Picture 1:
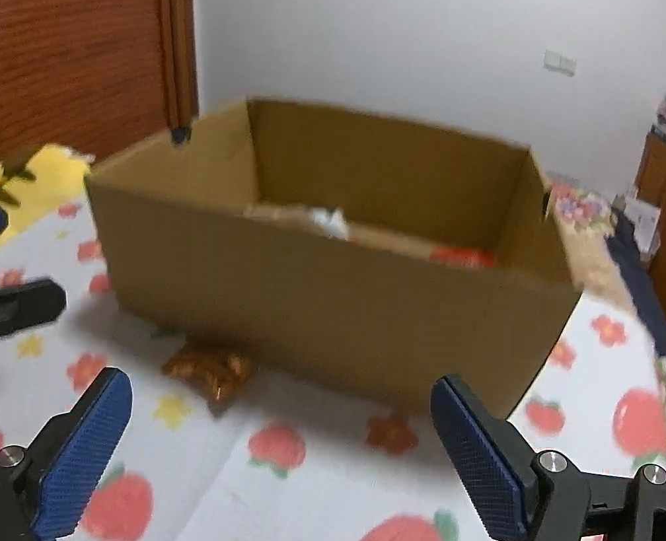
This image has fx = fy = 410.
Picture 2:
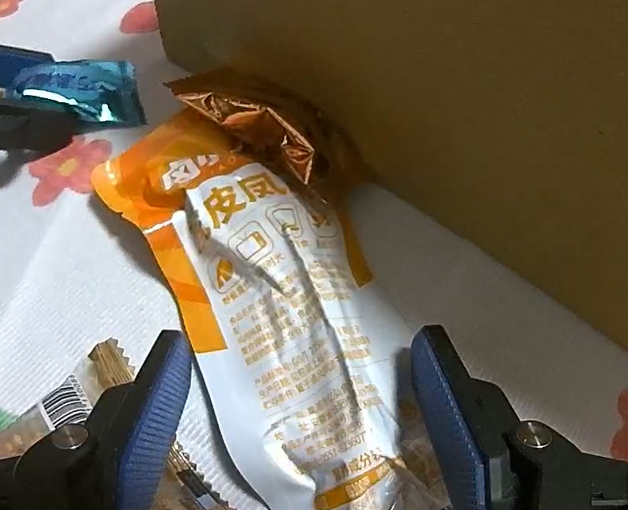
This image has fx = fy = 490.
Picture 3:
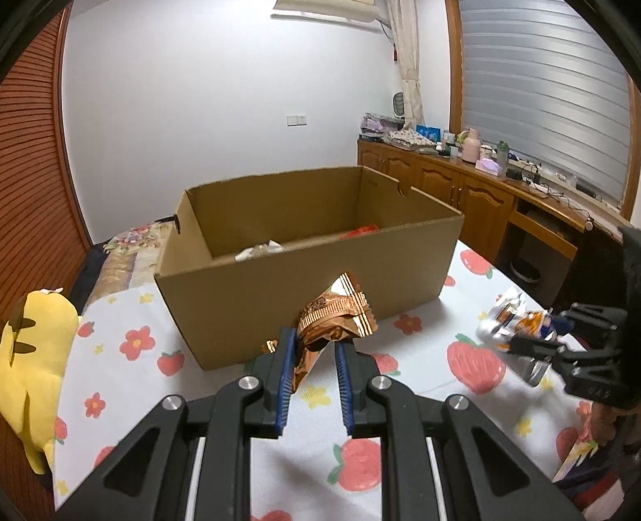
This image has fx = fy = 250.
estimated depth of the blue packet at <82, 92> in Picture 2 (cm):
16
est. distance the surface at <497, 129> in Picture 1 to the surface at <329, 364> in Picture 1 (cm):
196
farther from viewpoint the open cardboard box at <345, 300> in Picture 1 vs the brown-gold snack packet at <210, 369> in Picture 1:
brown-gold snack packet
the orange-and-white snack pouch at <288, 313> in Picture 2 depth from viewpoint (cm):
13
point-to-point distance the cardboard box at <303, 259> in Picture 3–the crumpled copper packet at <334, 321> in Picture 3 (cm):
8
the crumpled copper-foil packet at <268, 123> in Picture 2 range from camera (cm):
14
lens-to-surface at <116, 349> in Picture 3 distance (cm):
22
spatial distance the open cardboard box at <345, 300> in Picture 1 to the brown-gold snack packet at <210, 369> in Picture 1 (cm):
10
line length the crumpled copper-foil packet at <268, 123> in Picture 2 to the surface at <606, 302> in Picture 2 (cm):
11
